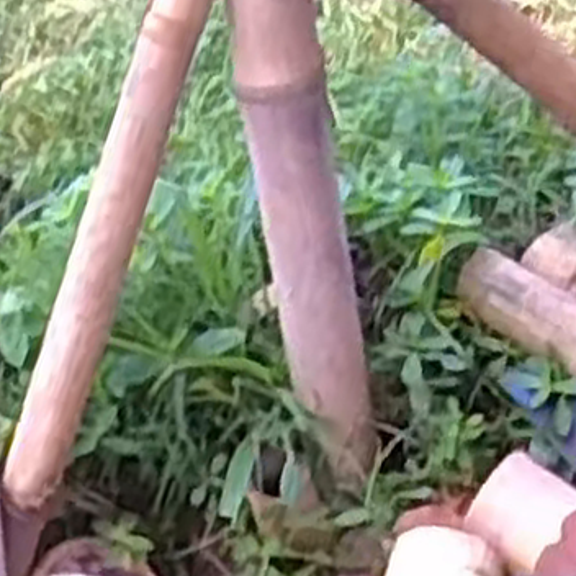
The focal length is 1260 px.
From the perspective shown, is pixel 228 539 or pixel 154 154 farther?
pixel 228 539

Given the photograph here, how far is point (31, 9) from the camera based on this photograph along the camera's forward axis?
1.493 m

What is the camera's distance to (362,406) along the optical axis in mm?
941

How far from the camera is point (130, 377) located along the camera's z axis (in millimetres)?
955

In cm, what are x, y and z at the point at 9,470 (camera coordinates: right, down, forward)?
(-18.3, 11.9, 85.8)

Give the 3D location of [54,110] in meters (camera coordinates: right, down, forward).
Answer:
(-0.235, -0.179, 1.270)

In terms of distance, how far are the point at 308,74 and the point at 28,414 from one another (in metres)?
0.287

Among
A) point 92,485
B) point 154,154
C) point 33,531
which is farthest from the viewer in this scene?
point 92,485

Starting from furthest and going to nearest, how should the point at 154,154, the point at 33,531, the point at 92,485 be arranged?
the point at 92,485 > the point at 33,531 > the point at 154,154

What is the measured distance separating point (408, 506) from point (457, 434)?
0.066 metres

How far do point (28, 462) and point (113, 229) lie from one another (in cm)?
16.9

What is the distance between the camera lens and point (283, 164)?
2.686 ft

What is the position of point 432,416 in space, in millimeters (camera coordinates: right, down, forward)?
(110, 97, 962)

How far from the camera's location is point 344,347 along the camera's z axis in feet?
3.004

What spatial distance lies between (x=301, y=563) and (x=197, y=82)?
55.7 cm

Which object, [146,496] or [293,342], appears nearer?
[293,342]

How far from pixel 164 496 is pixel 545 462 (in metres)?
0.289

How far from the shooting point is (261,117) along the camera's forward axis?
798 mm

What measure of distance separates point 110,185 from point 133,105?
0.182 ft

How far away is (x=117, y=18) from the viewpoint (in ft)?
4.742

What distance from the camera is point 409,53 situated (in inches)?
52.22

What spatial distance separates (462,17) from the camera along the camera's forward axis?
0.779 meters
